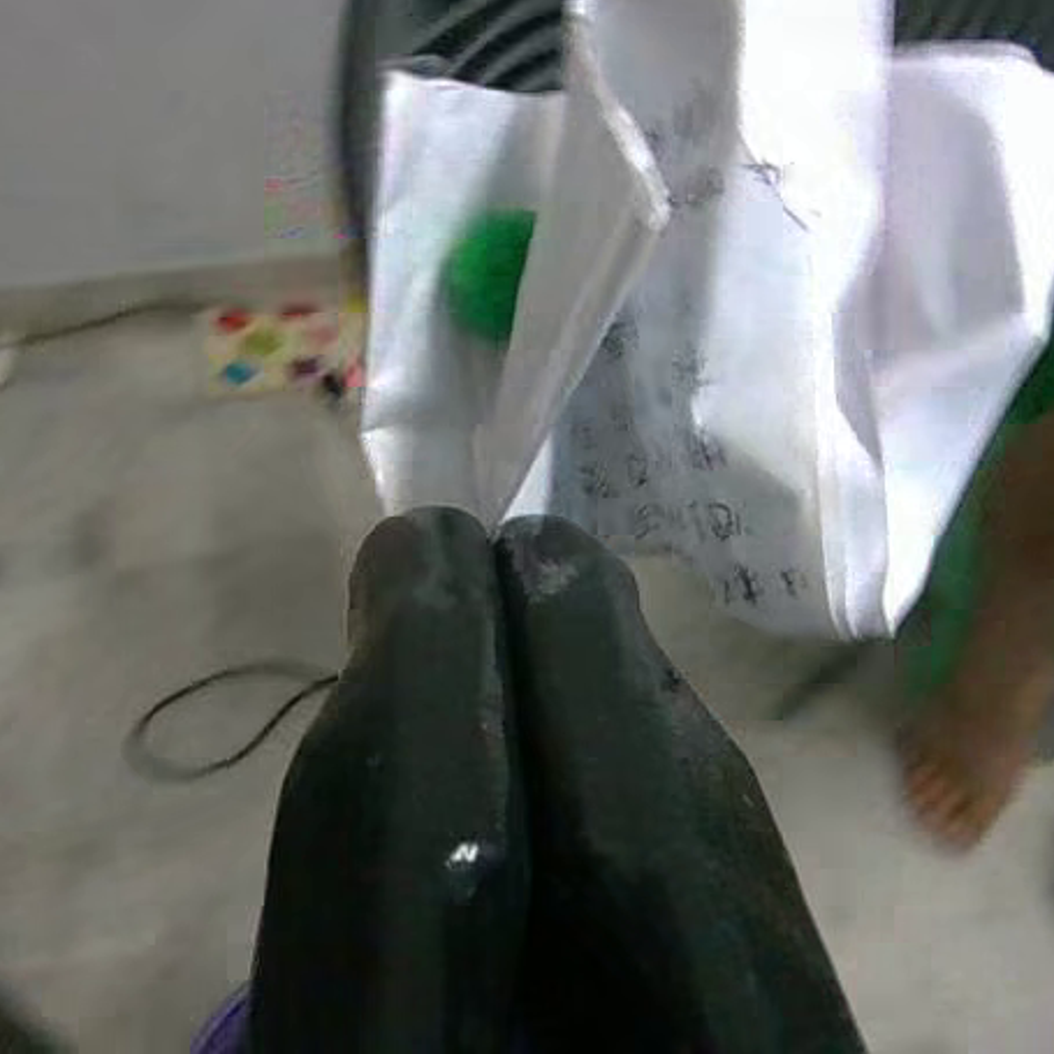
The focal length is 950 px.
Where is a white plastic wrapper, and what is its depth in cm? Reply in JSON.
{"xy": [800, 242], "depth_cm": 9.6}
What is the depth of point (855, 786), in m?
0.89
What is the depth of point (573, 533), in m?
0.10
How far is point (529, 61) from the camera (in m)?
0.28
